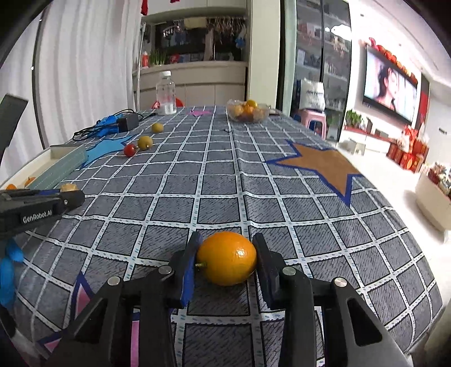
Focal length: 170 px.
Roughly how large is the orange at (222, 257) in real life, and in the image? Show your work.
Real size ≈ 3.5 cm
Edge pixels: (197, 250), (255, 267)
Size in the image = sqrt((255 - 197)^2 + (267 - 250)^2) = 60 px
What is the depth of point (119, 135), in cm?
37.3
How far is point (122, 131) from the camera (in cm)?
38.8
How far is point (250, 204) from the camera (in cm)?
16.5
